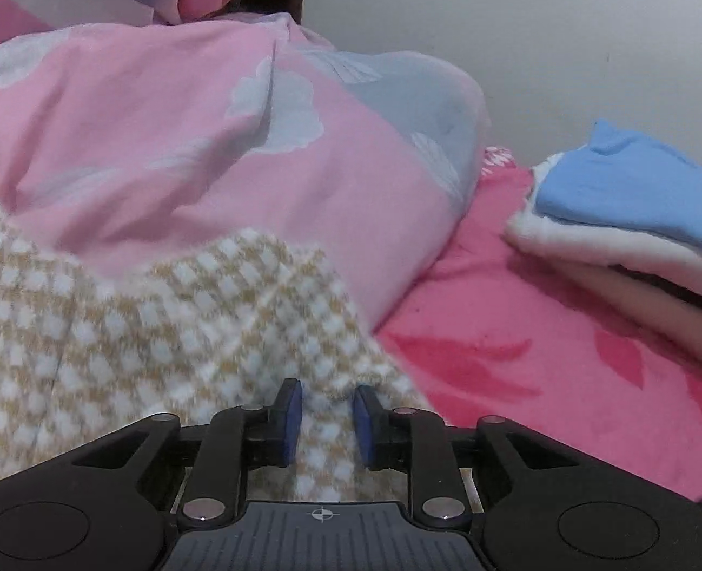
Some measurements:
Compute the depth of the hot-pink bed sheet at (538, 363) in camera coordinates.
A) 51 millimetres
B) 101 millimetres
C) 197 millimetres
C

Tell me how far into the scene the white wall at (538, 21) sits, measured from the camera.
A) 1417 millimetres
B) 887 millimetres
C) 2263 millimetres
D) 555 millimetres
B

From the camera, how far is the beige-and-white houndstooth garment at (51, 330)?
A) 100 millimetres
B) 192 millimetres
A

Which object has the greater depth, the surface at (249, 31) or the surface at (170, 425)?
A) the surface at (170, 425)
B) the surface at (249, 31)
B

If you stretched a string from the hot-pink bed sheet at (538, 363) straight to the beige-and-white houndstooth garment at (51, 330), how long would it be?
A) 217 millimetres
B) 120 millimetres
A

